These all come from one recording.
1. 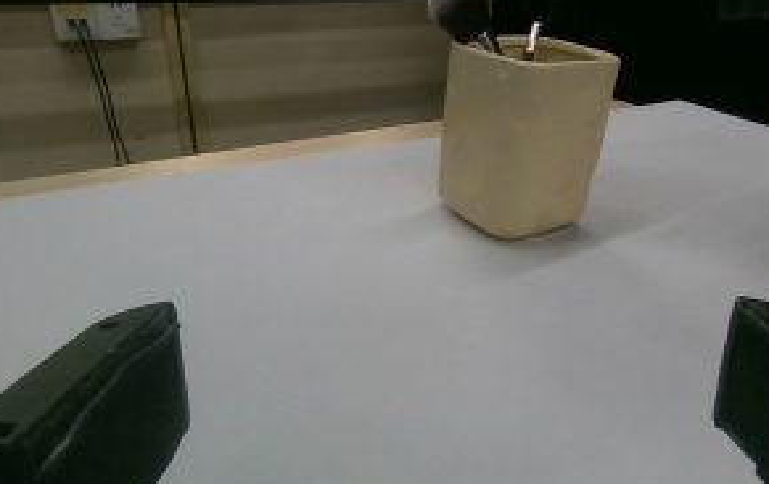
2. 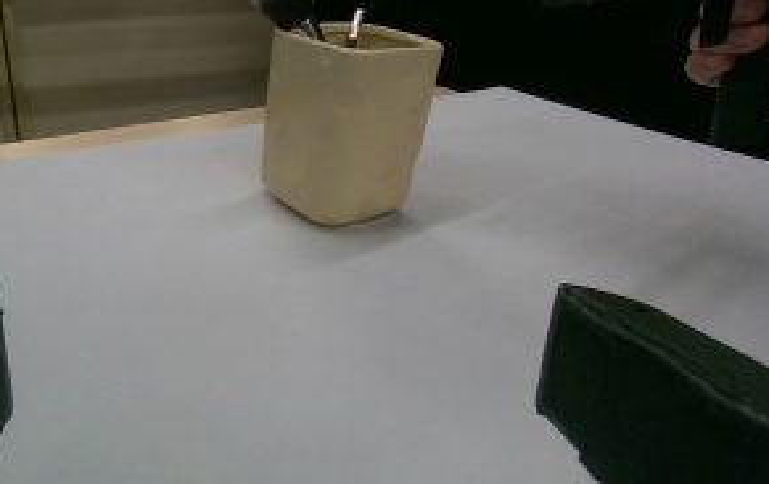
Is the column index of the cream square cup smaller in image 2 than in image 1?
Yes.
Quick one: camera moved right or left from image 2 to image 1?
Left.
